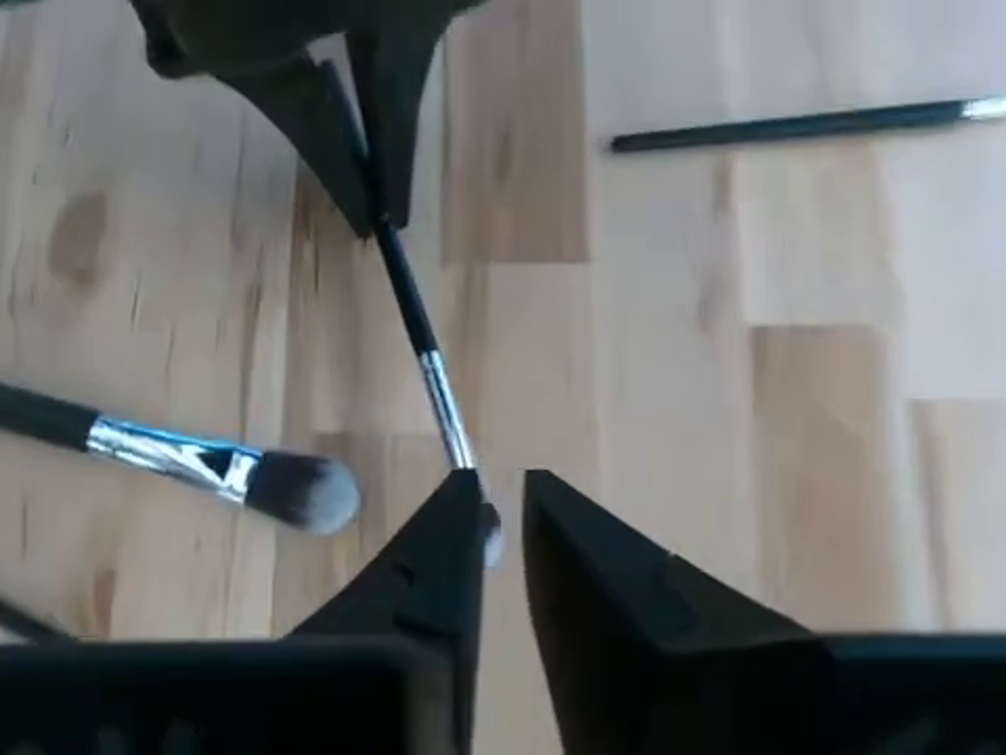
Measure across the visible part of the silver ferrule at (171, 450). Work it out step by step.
True size ≈ 4.6 cm
Edges: (94, 424), (250, 477)
Apparent size = √((250 − 94)² + (477 − 424)²) = 165 px
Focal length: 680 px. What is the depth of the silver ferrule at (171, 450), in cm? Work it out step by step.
Distance = focal length × true size / apparent size = 680 × 4.6 / 165 = 19.0 cm
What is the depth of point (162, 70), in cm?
14.6
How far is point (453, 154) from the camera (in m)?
0.21
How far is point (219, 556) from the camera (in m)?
0.18
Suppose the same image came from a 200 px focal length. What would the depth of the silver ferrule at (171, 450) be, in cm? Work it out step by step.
Distance = focal length × true size / apparent size = 200 × 4.6 / 165 = 5.6 cm
